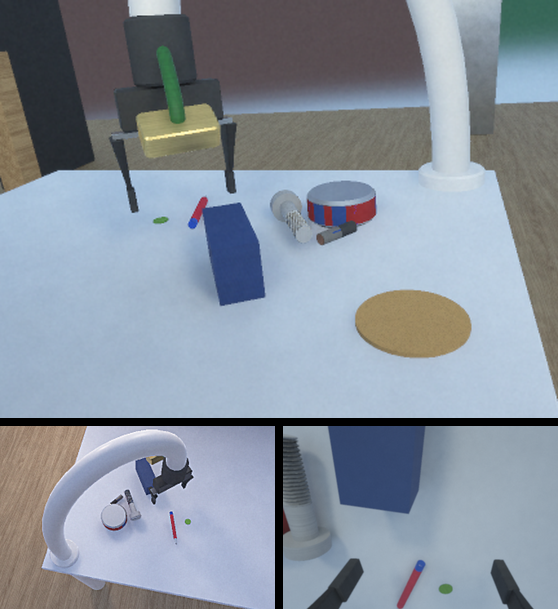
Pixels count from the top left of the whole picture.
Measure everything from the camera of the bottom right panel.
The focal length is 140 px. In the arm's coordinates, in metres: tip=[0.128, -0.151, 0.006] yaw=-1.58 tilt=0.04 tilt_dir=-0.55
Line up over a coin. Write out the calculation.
Coin: at (445, 588)
Where the gripper would land: (429, 531)
Offset right in the picture ≈ 0.021 m
Offset up in the picture ≈ -0.096 m
Picture right, in the arm's axes = (cos(yaw), sin(yaw)) = (cos(-1.58), sin(-1.58)) = (-0.009, -1.000)
Picture up, in the arm's axes = (-sin(yaw), cos(yaw)) = (1.000, -0.009)
Move = offset right · picture right + offset up · picture up = 0.021 · (-0.009, -1.000) + (-0.096) · (1.000, -0.009) = (-0.096, -0.020) m
New position = tip + move = (0.128, -0.151) + (-0.096, -0.020) = (0.032, -0.171) m
Length of the move = √((-0.096)² + (-0.020)²) = 0.098 m
Lined up to begin with (within 0.02 m)? 0.098 ≥ 0.02, so no
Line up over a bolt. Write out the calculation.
Bolt: at (296, 501)
Where the gripper would land: (429, 531)
Offset right in the picture ≈ -0.109 m
Offset up in the picture ≈ 0.046 m
Picture right, in the arm's axes = (cos(yaw), sin(yaw)) = (cos(-1.58), sin(-1.58)) = (-0.009, -1.000)
Picture up, in the arm's axes = (-sin(yaw), cos(yaw)) = (1.000, -0.009)
Move = offset right · picture right + offset up · picture up = -0.109 · (-0.009, -1.000) + 0.046 · (1.000, -0.009) = (0.047, 0.109) m
New position = tip + move = (0.128, -0.151) + (0.047, 0.109) = (0.175, -0.042) m
Length of the move = √(0.047² + 0.109²) = 0.119 m
Lined up to begin with (within 0.02 m)? 0.119 ≥ 0.02, so no
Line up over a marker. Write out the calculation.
Marker: at (411, 584)
Where the gripper would land: (429, 531)
Offset right in the picture ≈ -0.026 m
Offset up in the picture ≈ -0.074 m
Picture right, in the arm's axes = (cos(yaw), sin(yaw)) = (cos(-1.58), sin(-1.58)) = (-0.009, -1.000)
Picture up, in the arm's axes = (-sin(yaw), cos(yaw)) = (1.000, -0.009)
Move = offset right · picture right + offset up · picture up = -0.026 · (-0.009, -1.000) + (-0.074) · (1.000, -0.009) = (-0.074, 0.027) m
New position = tip + move = (0.128, -0.151) + (-0.074, 0.027) = (0.054, -0.124) m
Length of the move = √((-0.074)² + 0.027²) = 0.079 m
Lined up to begin with (within 0.02 m)? 0.079 ≥ 0.02, so no
